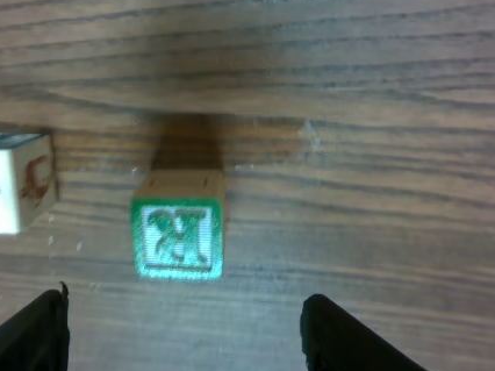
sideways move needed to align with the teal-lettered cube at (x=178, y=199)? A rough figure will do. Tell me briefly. Around 5 mm to the left.
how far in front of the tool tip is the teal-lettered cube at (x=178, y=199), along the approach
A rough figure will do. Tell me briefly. Around 33 mm forward.
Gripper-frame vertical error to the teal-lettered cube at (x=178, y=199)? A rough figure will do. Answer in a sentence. Offset is 15 mm up.
